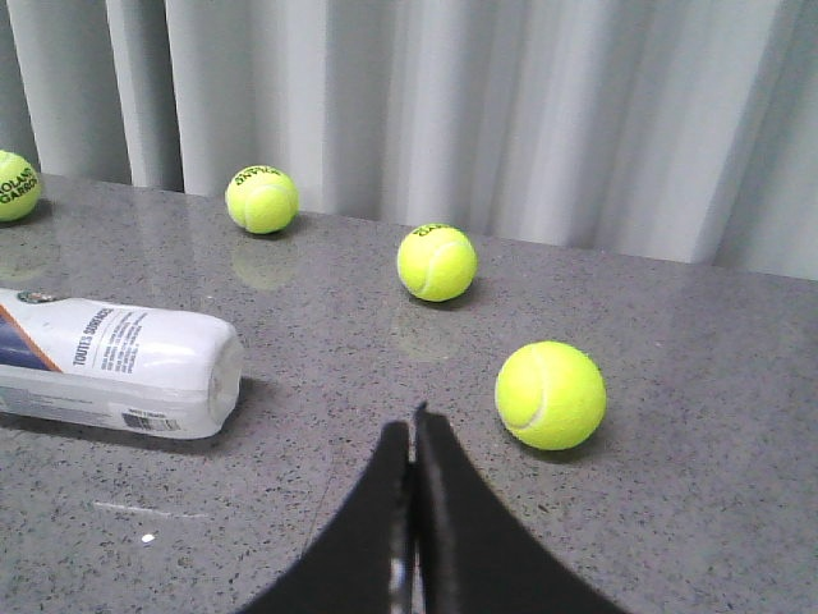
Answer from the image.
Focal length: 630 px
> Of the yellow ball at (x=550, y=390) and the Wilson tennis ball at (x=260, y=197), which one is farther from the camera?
Wilson tennis ball
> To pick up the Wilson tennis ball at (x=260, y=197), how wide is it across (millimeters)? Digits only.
68
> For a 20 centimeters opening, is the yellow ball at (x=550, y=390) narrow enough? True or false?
true
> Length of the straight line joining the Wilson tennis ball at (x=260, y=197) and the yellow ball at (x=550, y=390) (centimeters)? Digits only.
35.2
